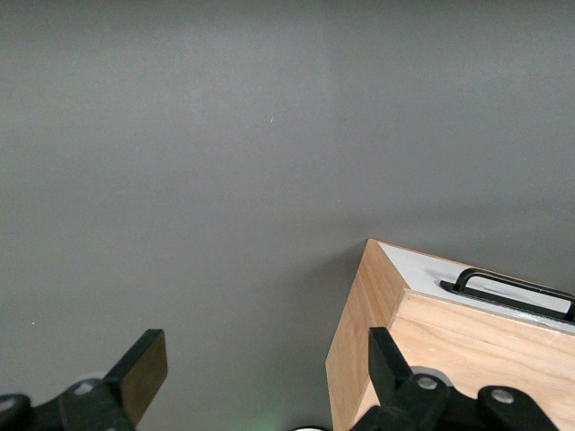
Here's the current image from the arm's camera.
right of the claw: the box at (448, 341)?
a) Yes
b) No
a
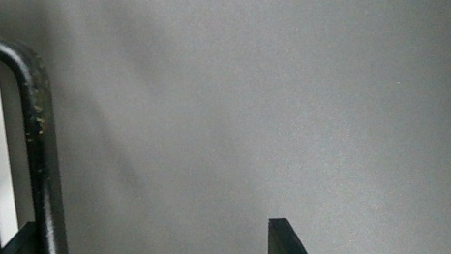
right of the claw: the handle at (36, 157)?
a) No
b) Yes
a
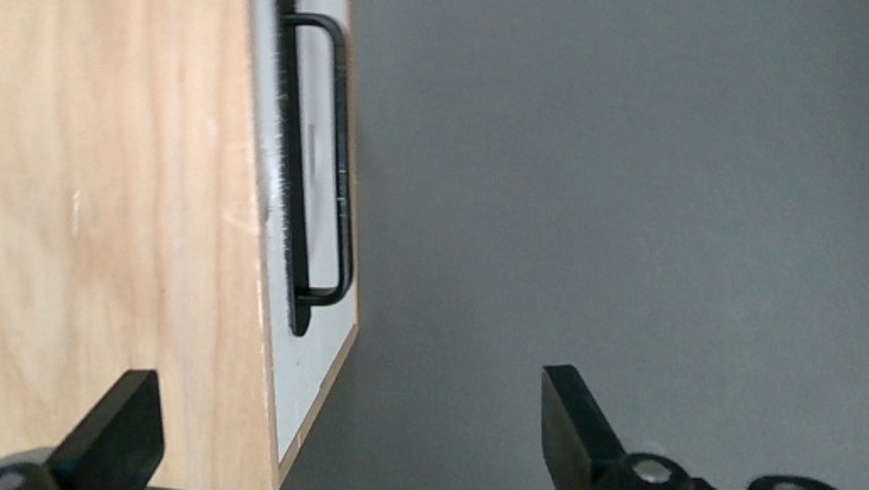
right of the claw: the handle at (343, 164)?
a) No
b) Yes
a
